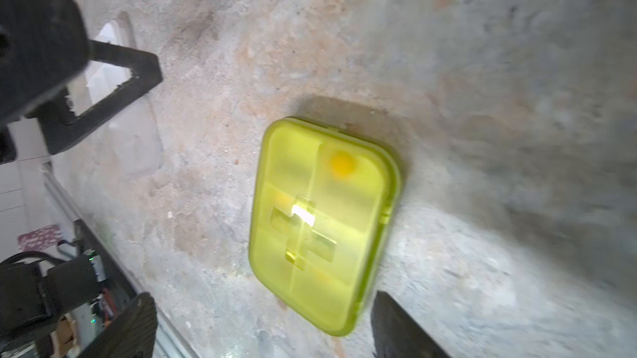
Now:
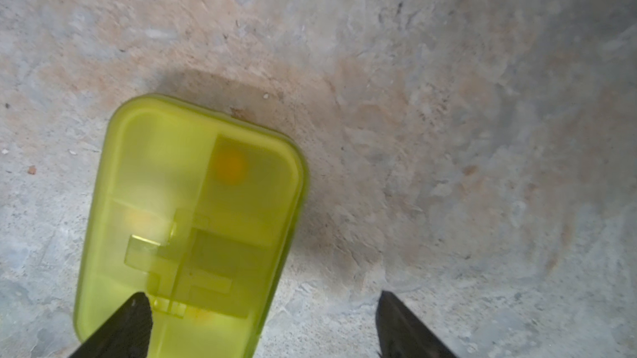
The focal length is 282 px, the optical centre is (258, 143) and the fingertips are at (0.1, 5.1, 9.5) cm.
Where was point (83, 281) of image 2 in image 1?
[252, 231]
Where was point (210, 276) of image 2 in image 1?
[322, 247]
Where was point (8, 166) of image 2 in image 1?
[227, 159]
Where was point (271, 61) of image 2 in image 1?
[376, 84]
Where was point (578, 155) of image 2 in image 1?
out of view
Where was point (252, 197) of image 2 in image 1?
[349, 191]
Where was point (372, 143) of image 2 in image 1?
[485, 154]
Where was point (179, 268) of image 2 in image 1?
[300, 233]
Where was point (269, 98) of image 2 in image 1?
[375, 114]
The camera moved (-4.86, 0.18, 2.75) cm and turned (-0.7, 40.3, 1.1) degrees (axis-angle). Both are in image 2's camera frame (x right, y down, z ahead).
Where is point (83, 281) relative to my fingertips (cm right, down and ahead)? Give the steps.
Match in image 1: (252, 231)
Lens distortion: small
Without the rotation = (252, 231) rotated by (0.7, -40.3, -1.1) degrees = (12, 258)
Shift in x = 12 - 83 = -71 px
Pixels from centre = 12 - 258 = -246 px
Depth = (focal length * move right - pixels from centre * move ahead) / shift = (282 * (-4.86) - (-246) * 2.75) / (-71) = (-1370.52 - (-676.5)) / (-71) = -694.02 / (-71) = 9.8 cm
Right of the camera ≈ -6.1 cm
Down from the camera ≈ 4.4 cm
From the fingertips = (right, down, depth) - fingertips = (-6.1, 4.4, 9.8) - (0.1, 5.1, 9.5) = (-6.2, -0.7, 0.3) cm
Is that point where the fingertips would close? no
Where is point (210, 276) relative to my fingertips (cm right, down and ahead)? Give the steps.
Match in image 1: (322, 247)
Lens distortion: small
Without the rotation = (322, 247) rotated by (0.7, -40.3, -1.1) degrees = (114, 254)
Shift in x = 114 - 210 = -96 px
Pixels from centre = 114 - 258 = -144 px
Depth = (focal length * move right - pixels from centre * move ahead) / shift = (282 * (-4.86) - (-144) * 2.75) / (-96) = (-1370.52 - (-396)) / (-96) = -974.52 / (-96) = 10.2 cm
Right of the camera ≈ -1.7 cm
Down from the camera ≈ 4.4 cm
From the fingertips = (right, down, depth) - fingertips = (-1.7, 4.4, 10.2) - (0.1, 5.1, 9.5) = (-1.8, -0.7, 0.7) cm
Is that point where the fingertips would close? maybe
